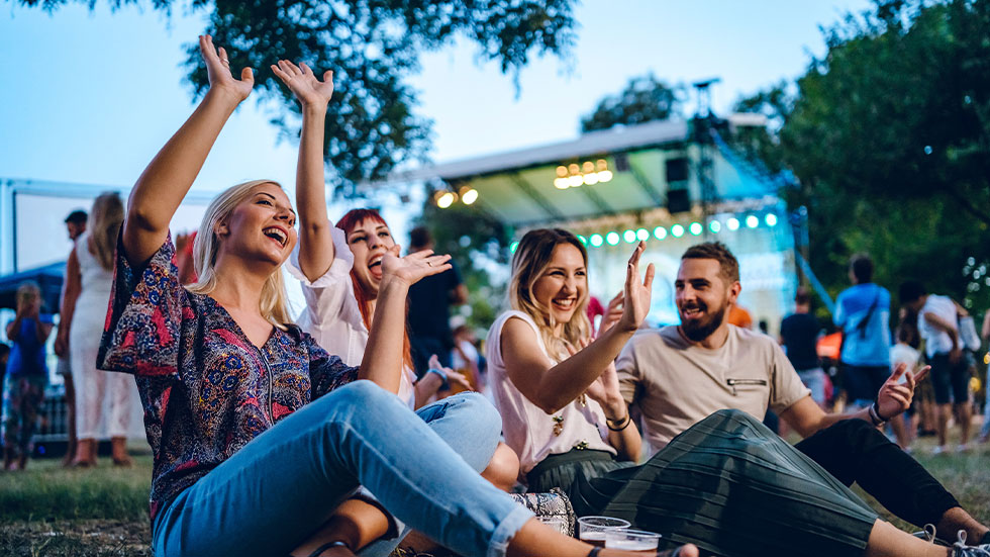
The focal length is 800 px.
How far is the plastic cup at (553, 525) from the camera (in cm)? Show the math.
Endpoints: (537, 518), (568, 533)
Real size ≈ 10.6 cm
Size in the image = √((568 - 537)² + (533 - 518)²) = 34 px
Depth = focal length · real size / size in the image = 800 · 10.6 / 34 = 249.4 cm
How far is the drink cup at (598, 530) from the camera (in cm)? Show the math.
Endpoints: (577, 520), (630, 527)
Real size ≈ 14.4 cm
Size in the image = √((630 - 577)² + (527 - 520)²) = 53 px
Depth = focal length · real size / size in the image = 800 · 14.4 / 53 = 217.4 cm
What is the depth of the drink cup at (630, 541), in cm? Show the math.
Endpoints: (605, 538), (659, 542)
Real size ≈ 13.4 cm
Size in the image = √((659 - 605)² + (542 - 538)²) = 54 px
Depth = focal length · real size / size in the image = 800 · 13.4 / 54 = 198.5 cm
